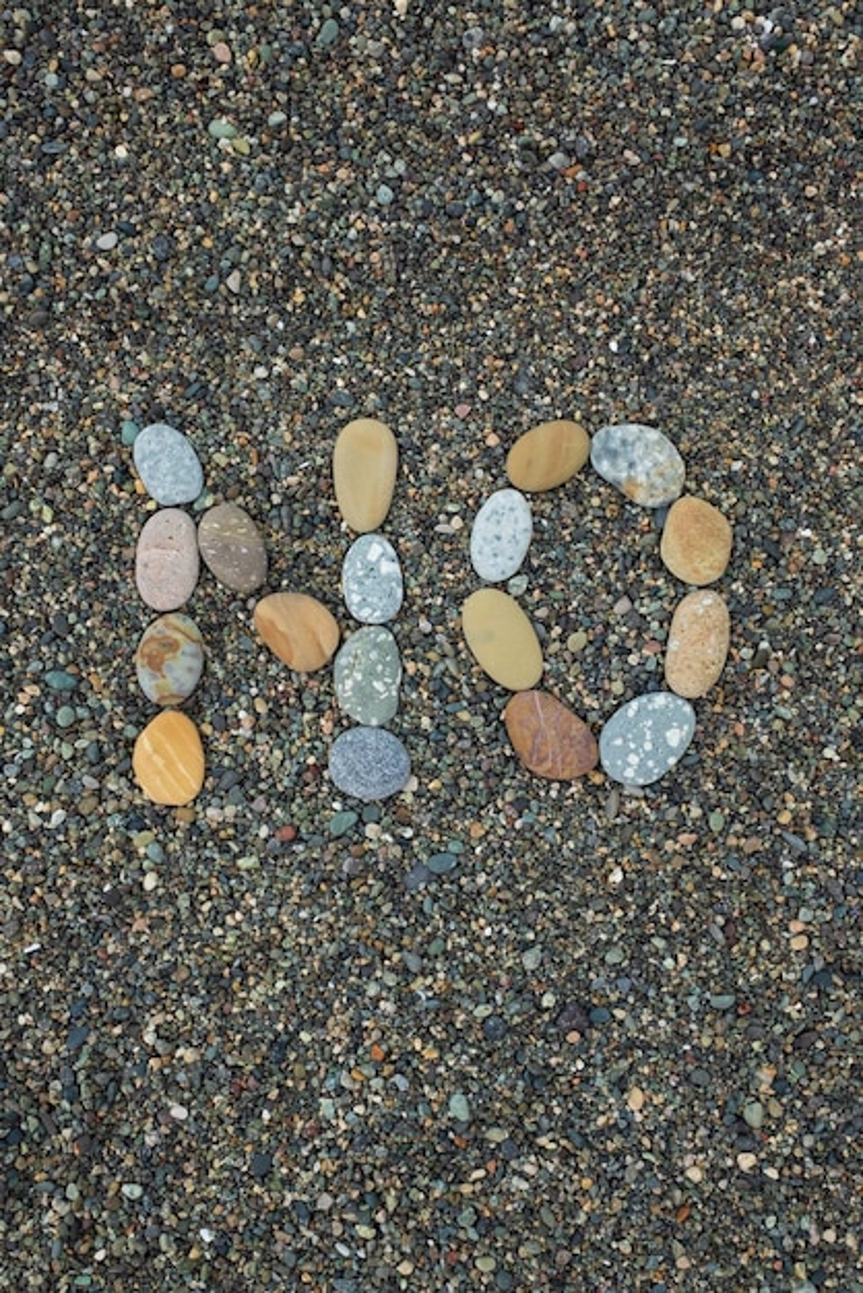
What's the depth of the pebble at column 168, row 560 in this frame, in cm? Number only.
=> 77.1
Find the distance between the blue-gray stone at column 372, row 579 and the camera. Give it in cm. Number only.
=> 76.9
Could you check if the speckled white stone at column 500, row 535 is closer to the camera than 50 cm?
=> nope
